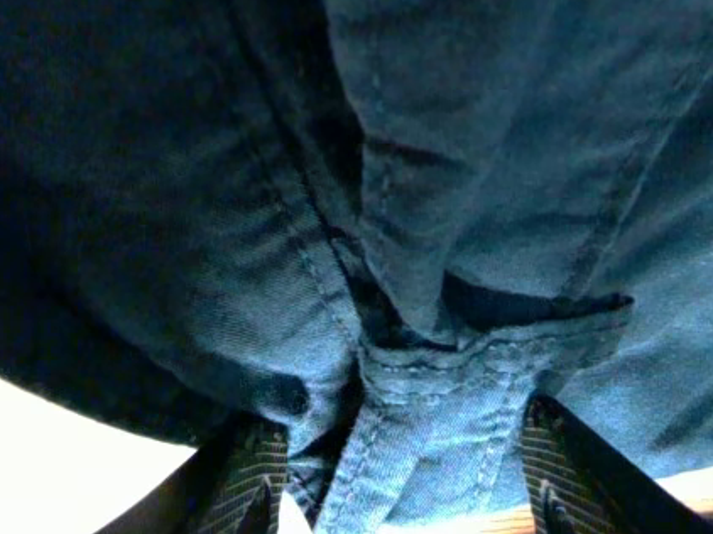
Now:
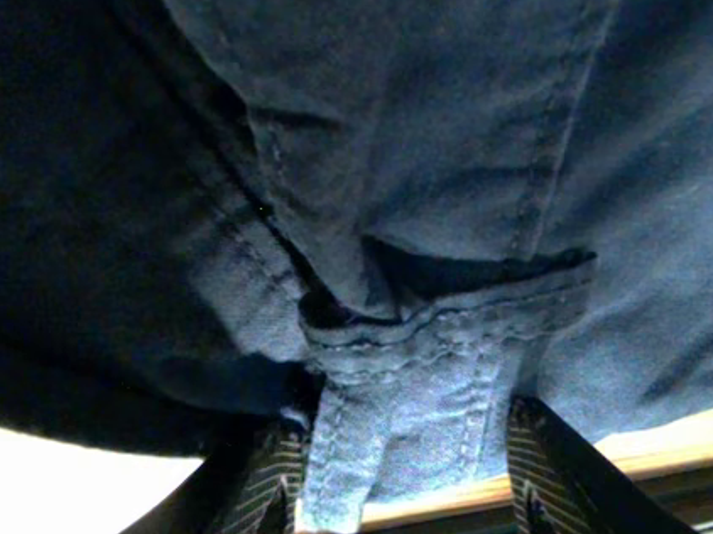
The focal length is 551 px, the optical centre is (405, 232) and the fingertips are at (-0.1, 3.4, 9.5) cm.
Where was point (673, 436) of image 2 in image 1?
[680, 488]
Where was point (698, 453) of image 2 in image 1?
[707, 505]
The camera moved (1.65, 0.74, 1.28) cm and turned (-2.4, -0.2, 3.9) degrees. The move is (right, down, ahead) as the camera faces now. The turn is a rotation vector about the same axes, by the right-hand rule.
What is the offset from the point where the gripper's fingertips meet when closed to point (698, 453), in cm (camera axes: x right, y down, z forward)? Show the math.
Same point in image 1: (707, 505)
Lens distortion: small
With the camera's turn undone = (707, 505) rotated by (2.4, 0.2, -3.9) degrees = (721, 457)
Disparity in x = 721 - 698 = 23 px
Pixels from centre = 721 - 405 = 316 px
Depth = (focal length · move right - pixels from centre · move ahead) / disparity = (551 · 1.65 - 316 · 1.28) / 23 = (909.15 - 404.48) / 23 = 504.67 / 23 = 21.9 cm
Right of the camera ≈ 11.8 cm
Down from the camera ≈ 9.0 cm
From the fingertips = (right, down, depth) - fingertips = (11.8, 9.0, 21.9) - (-0.1, 3.4, 9.5) = (11.9, 5.6, 12.4) cm
Would closing now pinch that exact spot? no
